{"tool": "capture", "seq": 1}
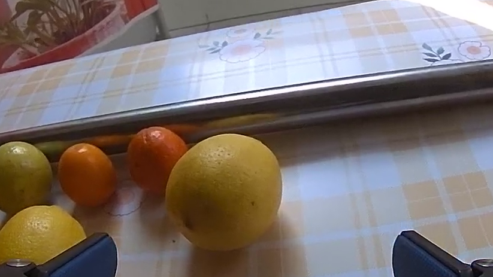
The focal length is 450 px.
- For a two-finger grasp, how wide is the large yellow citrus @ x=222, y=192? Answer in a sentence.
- I'd put it at 5.8 cm.
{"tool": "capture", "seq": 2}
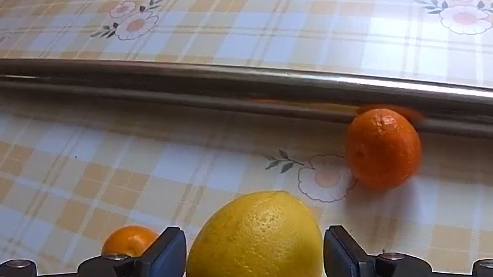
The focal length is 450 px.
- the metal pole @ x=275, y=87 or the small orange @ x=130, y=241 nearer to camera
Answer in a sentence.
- The small orange sits closer.
